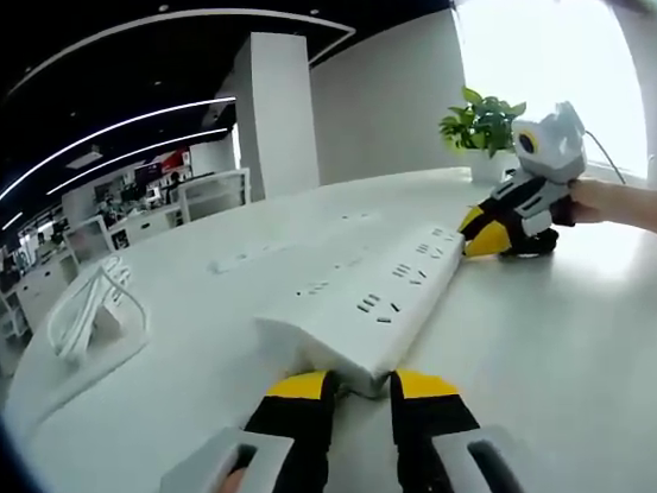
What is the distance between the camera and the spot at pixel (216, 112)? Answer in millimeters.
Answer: 4458 millimeters
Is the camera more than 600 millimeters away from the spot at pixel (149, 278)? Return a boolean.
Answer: false
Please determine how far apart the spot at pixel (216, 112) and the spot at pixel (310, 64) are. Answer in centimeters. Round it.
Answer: 255 centimeters
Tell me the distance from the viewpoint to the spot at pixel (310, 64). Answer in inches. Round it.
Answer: 120 inches
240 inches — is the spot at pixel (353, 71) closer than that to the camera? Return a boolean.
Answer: true
